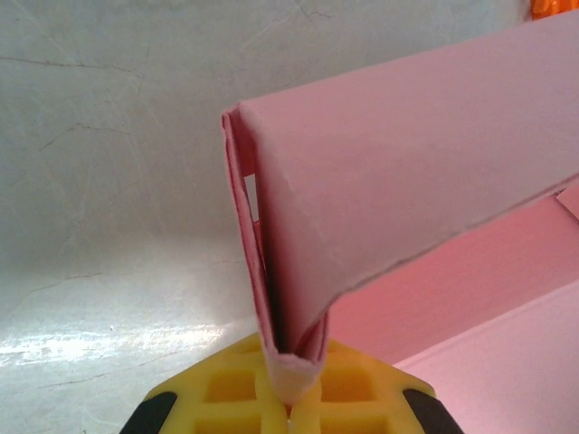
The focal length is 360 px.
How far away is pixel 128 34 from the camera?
0.296ft

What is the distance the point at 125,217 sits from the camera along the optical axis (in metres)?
0.10

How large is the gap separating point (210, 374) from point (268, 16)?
0.10 metres

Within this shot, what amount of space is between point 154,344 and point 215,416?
0.228 ft

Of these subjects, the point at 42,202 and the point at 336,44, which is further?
the point at 336,44

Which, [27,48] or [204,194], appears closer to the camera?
[27,48]

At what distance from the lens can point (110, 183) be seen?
97 millimetres

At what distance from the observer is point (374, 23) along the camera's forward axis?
0.441 ft

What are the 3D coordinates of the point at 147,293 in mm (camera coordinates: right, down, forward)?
(-43, 24, 112)

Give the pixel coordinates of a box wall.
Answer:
(407, 136)

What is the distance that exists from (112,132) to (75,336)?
0.198 feet

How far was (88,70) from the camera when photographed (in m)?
0.09

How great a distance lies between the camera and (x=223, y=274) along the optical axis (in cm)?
12.6

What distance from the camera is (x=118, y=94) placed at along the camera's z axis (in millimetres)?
93

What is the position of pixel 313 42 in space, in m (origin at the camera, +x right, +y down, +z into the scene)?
(0.010, -0.061, 0.121)

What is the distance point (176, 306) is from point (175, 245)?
22mm

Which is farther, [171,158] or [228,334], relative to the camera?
[228,334]

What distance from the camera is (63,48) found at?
3.29 inches
